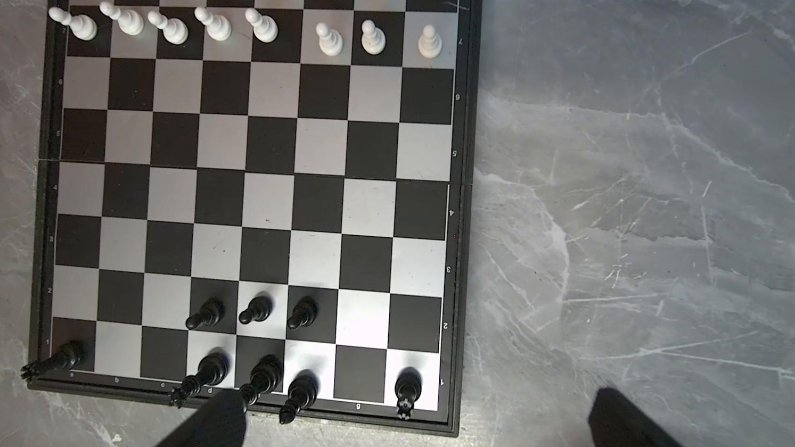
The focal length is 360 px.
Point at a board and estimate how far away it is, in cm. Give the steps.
Pixel: (259, 158)
Edge pixels: (39, 161), (471, 184)
Span in the image = √((471 − 39)² + (184 − 161)²) = 433 px
Real span ≈ 31.5 cm
Depth = focal length × real span ÷ span in the image = 360 × 31.5 ÷ 433 = 26.2 cm
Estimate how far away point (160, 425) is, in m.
0.278
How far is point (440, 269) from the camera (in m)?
0.241
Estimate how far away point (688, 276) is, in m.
0.248
